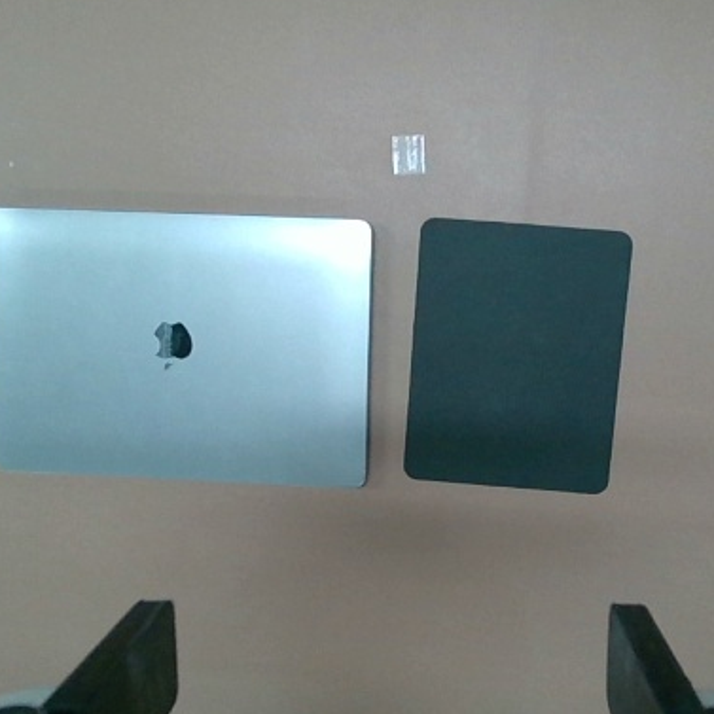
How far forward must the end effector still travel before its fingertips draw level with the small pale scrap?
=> About 412 mm
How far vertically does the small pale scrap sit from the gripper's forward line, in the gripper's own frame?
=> Up by 177 mm
